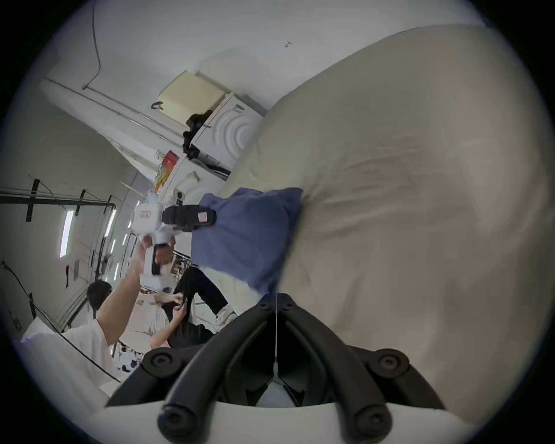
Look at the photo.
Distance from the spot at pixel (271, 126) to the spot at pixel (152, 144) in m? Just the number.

1.598

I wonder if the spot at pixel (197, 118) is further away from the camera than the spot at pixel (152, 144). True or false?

False

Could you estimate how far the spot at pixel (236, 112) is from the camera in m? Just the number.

1.044

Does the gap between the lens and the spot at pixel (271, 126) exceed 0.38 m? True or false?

True

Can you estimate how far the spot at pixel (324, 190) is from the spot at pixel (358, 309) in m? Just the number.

0.166

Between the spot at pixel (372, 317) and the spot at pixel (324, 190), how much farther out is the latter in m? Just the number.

0.119

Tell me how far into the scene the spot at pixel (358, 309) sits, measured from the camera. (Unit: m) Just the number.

0.127

